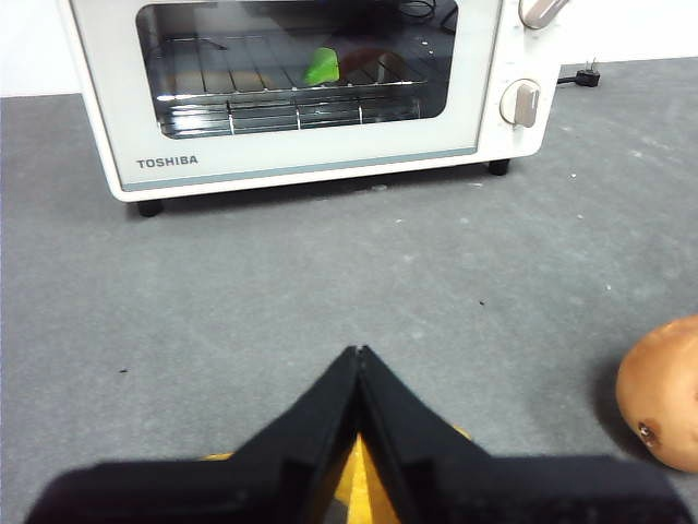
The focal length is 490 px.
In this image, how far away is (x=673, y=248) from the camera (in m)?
0.384

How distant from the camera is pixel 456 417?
25.4 cm

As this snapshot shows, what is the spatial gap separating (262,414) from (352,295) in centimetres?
10.6

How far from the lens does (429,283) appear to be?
0.342 m

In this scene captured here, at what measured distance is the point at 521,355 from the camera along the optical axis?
0.290 meters

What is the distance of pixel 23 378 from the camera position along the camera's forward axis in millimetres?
269

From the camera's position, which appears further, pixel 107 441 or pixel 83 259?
pixel 83 259

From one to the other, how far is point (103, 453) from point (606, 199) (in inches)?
16.85

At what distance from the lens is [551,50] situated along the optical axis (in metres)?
0.394

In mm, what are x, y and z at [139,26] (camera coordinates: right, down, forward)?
(-136, -147, 310)

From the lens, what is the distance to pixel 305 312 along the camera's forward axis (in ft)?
1.035

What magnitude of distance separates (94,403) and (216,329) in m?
0.074

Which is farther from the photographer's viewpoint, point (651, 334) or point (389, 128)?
point (389, 128)

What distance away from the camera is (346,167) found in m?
0.411

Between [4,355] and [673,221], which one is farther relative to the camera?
[673,221]

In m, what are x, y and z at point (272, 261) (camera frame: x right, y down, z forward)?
(-0.062, -0.001, 0.360)

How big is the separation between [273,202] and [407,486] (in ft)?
1.244
